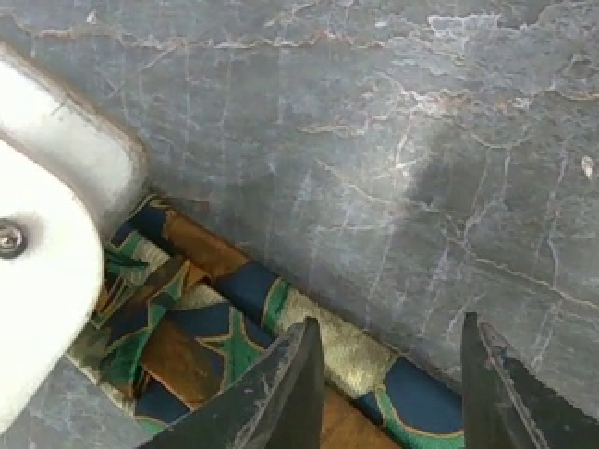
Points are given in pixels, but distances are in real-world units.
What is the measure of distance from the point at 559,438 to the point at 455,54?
149mm

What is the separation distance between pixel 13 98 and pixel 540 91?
0.14 m

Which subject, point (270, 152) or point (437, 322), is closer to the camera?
point (437, 322)

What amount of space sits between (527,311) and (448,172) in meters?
0.04

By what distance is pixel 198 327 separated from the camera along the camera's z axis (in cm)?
23.5

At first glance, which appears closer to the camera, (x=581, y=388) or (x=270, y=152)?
(x=581, y=388)

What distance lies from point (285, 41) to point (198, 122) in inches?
1.48

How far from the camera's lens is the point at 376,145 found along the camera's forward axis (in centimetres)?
22.7

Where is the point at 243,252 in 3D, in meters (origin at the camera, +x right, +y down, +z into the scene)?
(-0.016, 0.008, 0.242)

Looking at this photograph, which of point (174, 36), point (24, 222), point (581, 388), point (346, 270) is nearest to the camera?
point (24, 222)

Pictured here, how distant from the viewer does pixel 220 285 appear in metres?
0.24

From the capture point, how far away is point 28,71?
107 millimetres

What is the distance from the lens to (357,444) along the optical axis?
0.21 metres

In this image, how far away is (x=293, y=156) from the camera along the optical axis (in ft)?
0.78

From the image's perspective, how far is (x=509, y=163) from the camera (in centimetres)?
20.9

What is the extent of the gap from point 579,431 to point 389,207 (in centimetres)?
13.8

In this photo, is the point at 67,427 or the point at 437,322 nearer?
the point at 437,322

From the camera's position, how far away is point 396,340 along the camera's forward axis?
0.22 metres

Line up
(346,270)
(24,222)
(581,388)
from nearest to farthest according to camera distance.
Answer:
(24,222) → (581,388) → (346,270)

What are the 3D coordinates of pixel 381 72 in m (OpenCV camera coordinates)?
(0.024, -0.043, 0.226)

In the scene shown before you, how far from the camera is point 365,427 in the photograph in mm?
213

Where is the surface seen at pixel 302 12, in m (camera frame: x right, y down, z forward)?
(0.002, -0.062, 0.239)

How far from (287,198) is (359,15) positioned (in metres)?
0.06
